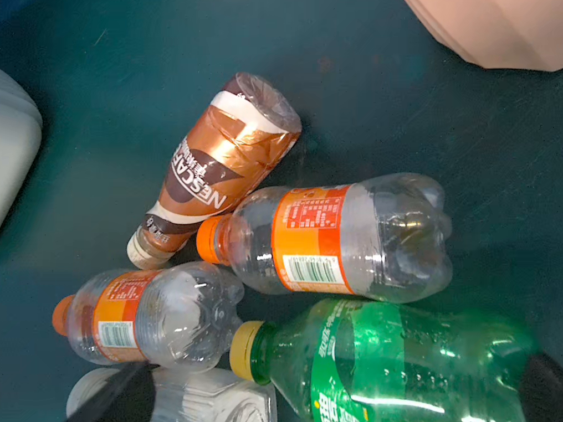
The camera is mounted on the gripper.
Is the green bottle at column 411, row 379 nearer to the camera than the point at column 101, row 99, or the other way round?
the green bottle at column 411, row 379
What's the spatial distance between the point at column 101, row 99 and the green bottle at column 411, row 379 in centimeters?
39.7 cm
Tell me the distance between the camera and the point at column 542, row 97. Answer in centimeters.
19.3 cm
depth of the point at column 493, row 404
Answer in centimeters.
14.6 cm
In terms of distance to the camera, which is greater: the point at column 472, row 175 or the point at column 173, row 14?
the point at column 173, row 14
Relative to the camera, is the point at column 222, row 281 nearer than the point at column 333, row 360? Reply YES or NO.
NO
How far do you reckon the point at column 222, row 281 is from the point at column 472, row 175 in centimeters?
16.9 cm
